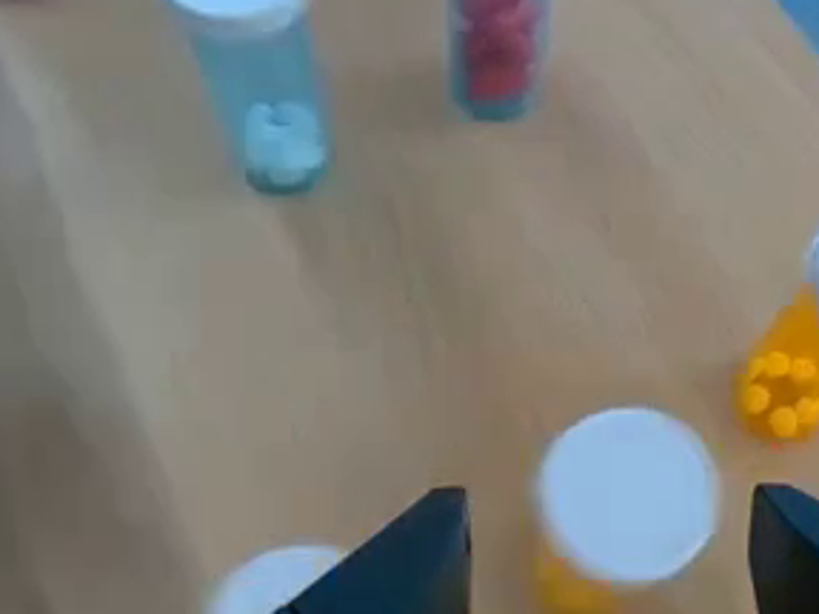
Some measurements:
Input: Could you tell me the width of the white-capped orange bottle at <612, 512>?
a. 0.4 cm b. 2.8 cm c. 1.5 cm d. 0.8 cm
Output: b.
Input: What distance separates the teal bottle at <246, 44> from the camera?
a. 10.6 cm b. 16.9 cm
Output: b.
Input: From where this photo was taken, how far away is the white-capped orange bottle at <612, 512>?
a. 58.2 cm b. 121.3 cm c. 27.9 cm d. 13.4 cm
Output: d.
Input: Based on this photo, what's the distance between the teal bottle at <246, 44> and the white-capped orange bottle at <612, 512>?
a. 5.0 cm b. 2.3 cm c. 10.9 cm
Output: c.
